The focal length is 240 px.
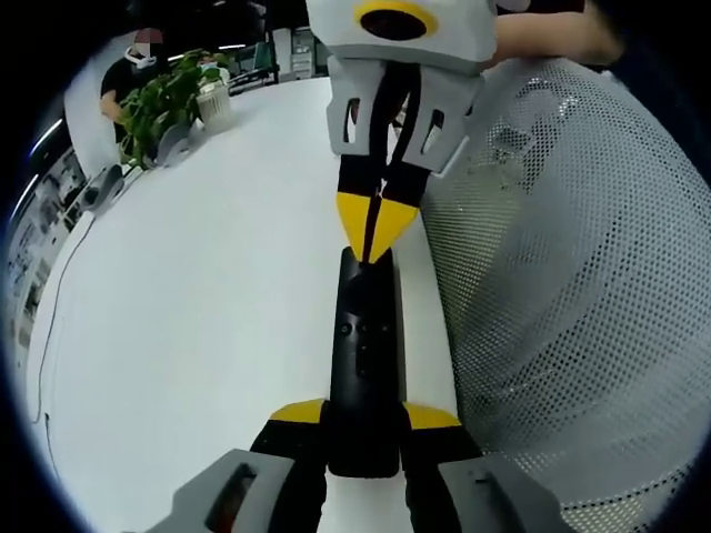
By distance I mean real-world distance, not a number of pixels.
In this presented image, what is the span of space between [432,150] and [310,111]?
0.502 m

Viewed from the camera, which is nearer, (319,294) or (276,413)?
(276,413)

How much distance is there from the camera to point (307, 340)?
147 mm

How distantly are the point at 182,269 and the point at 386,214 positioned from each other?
0.198 metres

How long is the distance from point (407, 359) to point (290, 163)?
0.279m

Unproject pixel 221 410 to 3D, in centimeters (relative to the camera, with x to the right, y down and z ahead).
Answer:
(-9.6, 8.2, 11.6)

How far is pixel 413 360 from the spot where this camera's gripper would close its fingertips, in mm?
35

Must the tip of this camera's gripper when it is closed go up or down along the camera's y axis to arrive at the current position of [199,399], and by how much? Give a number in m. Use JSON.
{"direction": "down", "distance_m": 0.028}

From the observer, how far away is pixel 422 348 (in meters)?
0.145

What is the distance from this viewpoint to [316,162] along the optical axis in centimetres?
27.2

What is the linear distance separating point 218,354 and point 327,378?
8.1 cm

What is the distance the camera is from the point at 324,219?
0.209 m

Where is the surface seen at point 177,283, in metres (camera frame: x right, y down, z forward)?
(-0.179, -0.002, 0.167)

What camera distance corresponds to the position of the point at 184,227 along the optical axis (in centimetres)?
20.9

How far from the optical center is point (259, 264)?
179 mm

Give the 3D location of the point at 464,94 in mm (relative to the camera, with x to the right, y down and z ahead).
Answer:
(47, -92, 78)

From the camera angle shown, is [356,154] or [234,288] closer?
[356,154]

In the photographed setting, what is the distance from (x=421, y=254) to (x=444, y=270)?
0.023 meters

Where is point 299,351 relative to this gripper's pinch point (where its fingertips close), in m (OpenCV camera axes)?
(-0.041, -0.008, 0.018)

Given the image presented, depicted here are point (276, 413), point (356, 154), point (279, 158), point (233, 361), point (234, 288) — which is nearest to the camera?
point (276, 413)

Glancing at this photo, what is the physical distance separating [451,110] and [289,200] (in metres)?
0.186

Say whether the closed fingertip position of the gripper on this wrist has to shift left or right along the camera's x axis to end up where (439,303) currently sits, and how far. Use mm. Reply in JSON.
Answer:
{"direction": "right", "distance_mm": 53}

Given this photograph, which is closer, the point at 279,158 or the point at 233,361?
the point at 233,361

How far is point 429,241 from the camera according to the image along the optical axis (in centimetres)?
20.4

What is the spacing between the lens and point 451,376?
0.440 feet

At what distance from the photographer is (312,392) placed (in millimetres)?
128

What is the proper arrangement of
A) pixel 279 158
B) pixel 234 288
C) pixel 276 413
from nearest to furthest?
pixel 276 413 → pixel 234 288 → pixel 279 158
